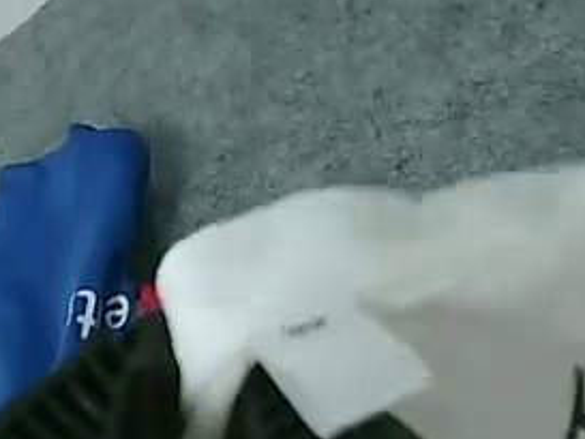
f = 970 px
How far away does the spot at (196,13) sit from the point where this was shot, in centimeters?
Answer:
About 47.0 centimeters.
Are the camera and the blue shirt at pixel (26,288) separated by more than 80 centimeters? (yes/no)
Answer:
No.
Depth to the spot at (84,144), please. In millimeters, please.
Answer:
About 413 millimeters.
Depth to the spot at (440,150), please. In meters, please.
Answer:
About 0.366 meters.
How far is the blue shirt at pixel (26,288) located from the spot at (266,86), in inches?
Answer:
About 5.3 inches.
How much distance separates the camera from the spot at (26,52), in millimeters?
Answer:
About 531 millimeters.
